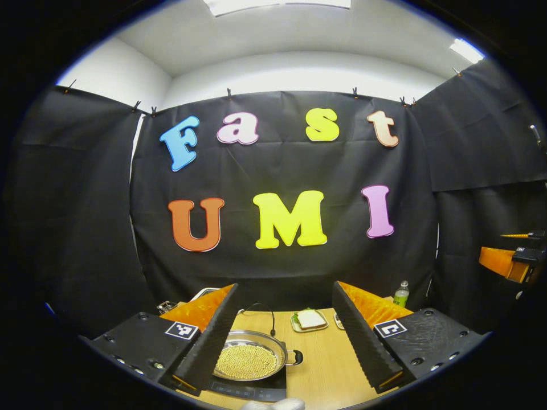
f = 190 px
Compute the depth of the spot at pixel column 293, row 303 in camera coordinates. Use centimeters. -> Maybe 79.1 centimeters.
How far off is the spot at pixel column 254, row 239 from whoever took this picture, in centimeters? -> Somewhere near 83.9 centimeters.
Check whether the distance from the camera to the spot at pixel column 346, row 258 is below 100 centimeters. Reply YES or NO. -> YES
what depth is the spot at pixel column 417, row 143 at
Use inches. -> It's 31.8 inches away.
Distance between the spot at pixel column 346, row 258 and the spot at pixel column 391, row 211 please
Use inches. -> It comes to 14.4 inches.
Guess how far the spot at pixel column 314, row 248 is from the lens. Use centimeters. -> Roughly 82.7 centimeters.
